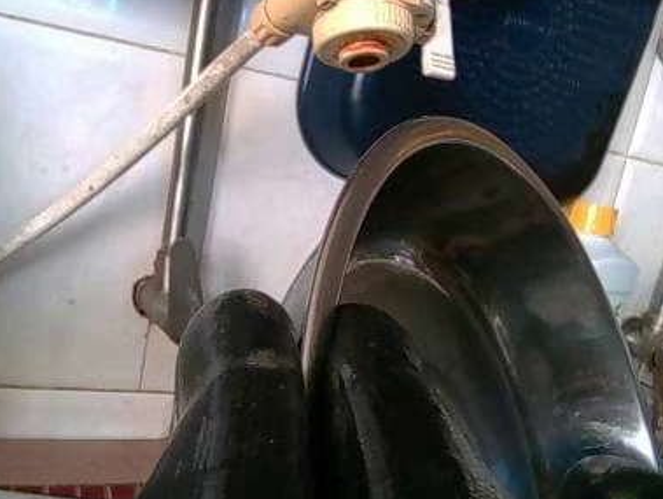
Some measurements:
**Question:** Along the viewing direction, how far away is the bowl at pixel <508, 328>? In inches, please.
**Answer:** Depth: 8.8 in.

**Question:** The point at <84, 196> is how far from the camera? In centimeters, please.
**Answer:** 39.3 cm or so.

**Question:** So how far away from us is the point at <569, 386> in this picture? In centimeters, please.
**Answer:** Around 22.3 cm.

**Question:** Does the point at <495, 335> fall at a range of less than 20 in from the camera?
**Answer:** yes

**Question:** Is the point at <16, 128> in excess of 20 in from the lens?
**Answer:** no

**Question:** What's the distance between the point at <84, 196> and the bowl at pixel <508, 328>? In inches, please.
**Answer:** About 10.5 in apart.

